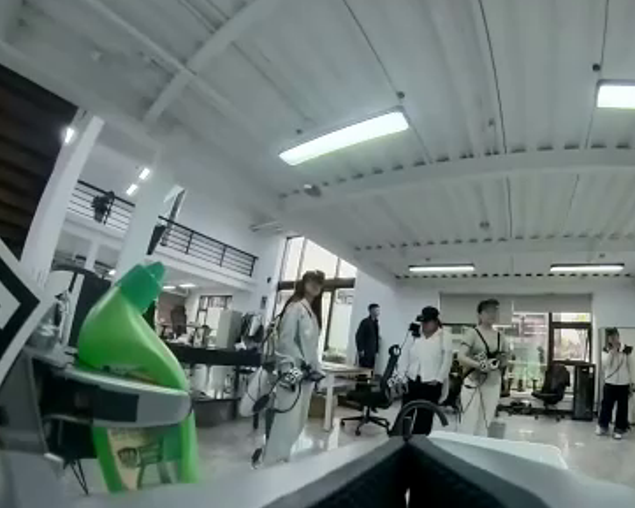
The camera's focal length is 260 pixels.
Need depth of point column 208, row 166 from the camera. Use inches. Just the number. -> 122.3
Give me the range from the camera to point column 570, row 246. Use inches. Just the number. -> 107.9
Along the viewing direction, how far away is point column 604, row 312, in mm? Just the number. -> 2940
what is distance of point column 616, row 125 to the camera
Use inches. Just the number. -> 47.6
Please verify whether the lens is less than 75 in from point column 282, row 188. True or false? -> false
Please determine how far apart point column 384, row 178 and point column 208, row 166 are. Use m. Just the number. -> 1.961
